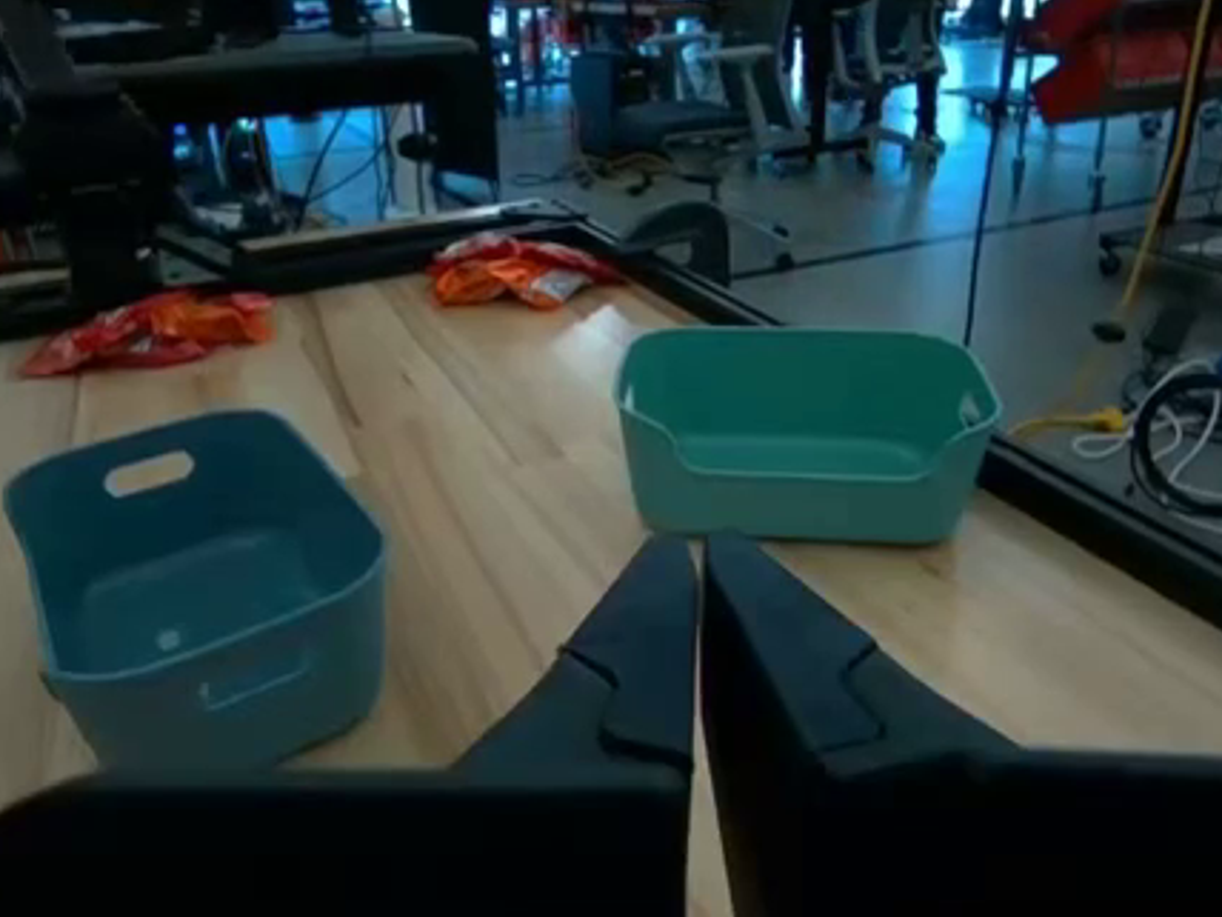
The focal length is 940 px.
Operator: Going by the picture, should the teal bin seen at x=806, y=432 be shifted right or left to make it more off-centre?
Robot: Right.
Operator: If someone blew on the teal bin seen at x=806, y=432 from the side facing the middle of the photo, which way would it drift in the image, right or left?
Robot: Right.
